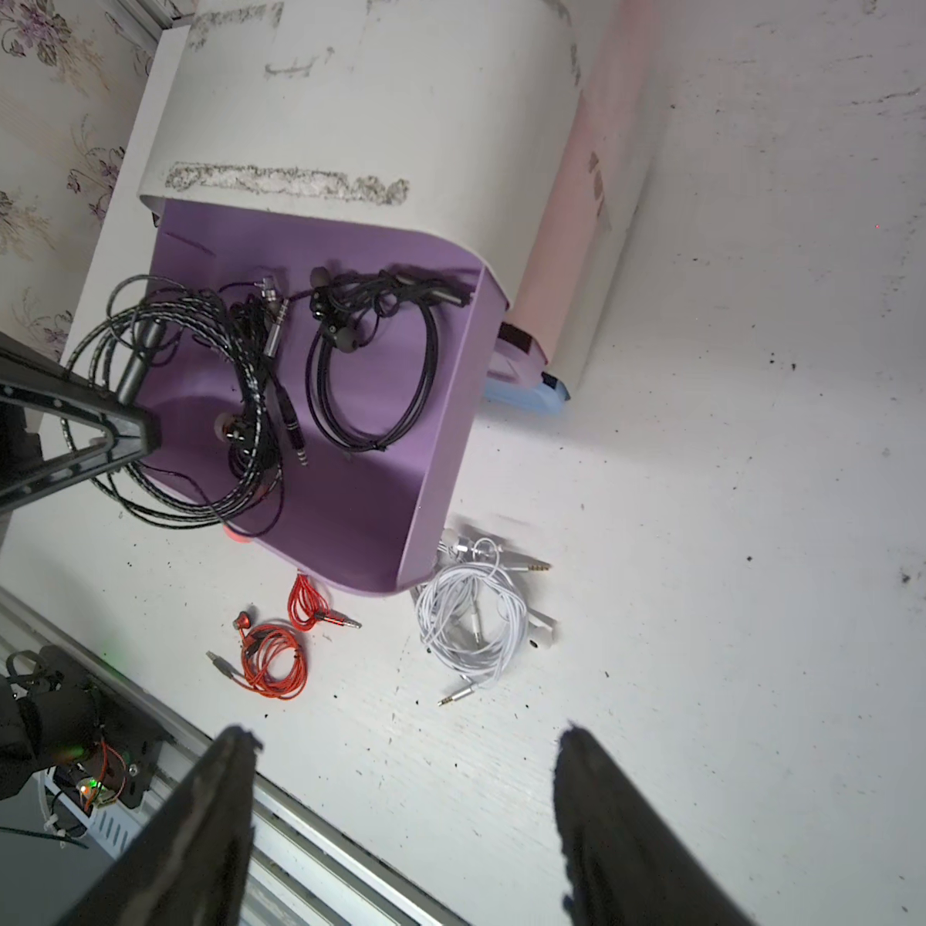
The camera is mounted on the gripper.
How far ahead of the fingertips, in the direction they point, is the open purple plastic drawer seen at <441, 449> (m)? No need to be exact. Number only. 0.12
Is the robot's tool lined up with the open purple plastic drawer seen at <441, 449>, allowing 0.04 m of error? yes
